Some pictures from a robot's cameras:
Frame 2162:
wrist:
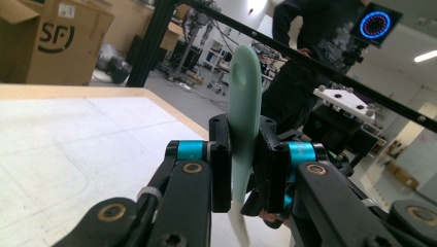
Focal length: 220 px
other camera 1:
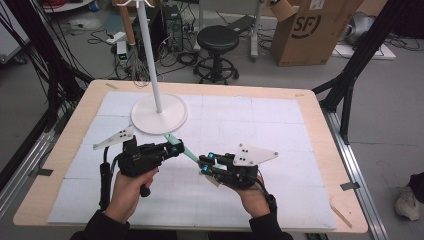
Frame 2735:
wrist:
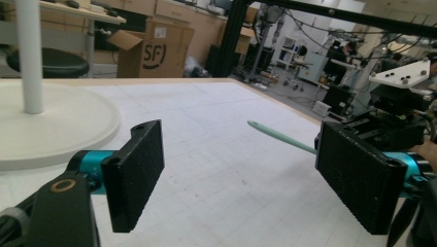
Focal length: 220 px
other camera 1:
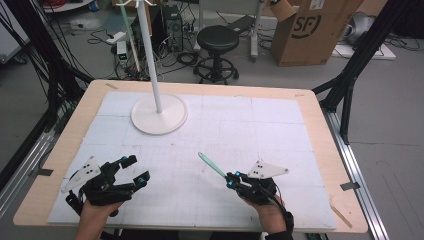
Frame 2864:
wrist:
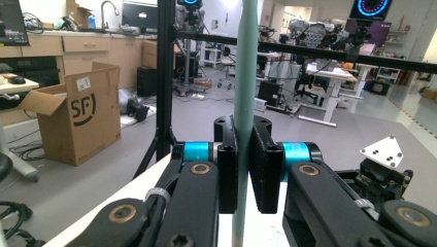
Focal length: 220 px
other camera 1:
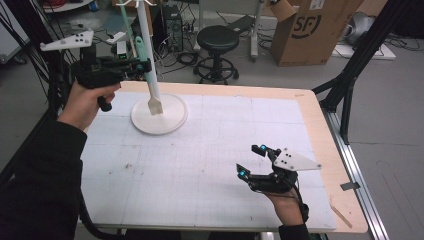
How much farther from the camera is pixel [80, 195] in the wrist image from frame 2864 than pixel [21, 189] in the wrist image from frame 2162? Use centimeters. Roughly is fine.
114 centimetres
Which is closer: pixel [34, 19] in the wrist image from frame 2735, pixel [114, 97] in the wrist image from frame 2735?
Pixel [34, 19] in the wrist image from frame 2735
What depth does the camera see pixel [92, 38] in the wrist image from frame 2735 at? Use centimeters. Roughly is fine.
173 centimetres
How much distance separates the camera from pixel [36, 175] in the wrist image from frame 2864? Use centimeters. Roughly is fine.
144 centimetres
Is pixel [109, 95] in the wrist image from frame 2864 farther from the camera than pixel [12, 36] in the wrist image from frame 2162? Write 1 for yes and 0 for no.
1
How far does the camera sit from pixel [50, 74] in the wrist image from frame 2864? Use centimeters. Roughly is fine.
228 centimetres
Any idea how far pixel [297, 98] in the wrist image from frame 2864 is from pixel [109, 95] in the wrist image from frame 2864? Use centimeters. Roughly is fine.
323 centimetres
